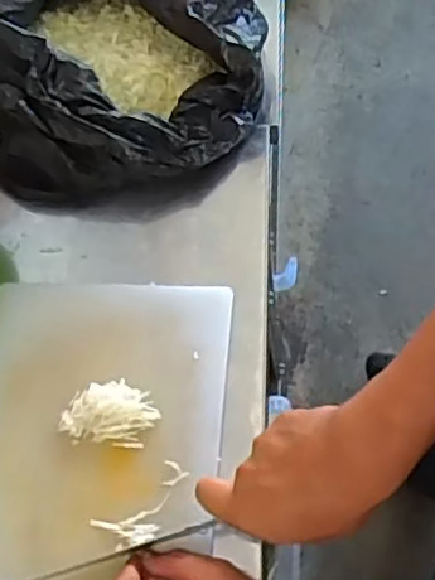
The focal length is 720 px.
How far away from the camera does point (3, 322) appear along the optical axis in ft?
2.19

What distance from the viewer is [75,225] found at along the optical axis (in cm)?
69.5

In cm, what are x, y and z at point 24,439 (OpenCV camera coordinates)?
(-14.6, 11.2, 60.9)

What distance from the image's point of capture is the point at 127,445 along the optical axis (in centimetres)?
60.0

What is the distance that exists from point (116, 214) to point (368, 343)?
0.81 m

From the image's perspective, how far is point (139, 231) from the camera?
69.5cm

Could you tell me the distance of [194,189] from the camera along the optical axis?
70.3cm

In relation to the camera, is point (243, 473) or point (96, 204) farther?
point (96, 204)

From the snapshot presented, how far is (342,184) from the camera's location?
1.53 metres

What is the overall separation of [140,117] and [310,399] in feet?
2.83

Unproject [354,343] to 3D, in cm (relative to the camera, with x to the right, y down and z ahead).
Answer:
(27.0, 10.1, 140.6)

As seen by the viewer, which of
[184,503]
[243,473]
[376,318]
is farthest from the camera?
[376,318]

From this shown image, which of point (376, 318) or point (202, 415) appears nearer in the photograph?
point (202, 415)

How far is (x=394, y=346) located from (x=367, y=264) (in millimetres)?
193

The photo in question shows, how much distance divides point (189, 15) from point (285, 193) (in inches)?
35.56

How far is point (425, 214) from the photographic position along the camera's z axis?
1.51 m

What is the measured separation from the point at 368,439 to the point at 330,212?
1.12 m

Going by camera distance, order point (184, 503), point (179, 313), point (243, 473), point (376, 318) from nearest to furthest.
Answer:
point (243, 473), point (184, 503), point (179, 313), point (376, 318)

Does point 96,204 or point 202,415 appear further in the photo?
point 96,204

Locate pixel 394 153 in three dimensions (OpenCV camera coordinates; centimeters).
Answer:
(39.9, -31.0, 156.3)

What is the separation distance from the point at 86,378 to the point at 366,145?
3.698ft

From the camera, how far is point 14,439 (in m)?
0.61

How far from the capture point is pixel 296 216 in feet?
5.01
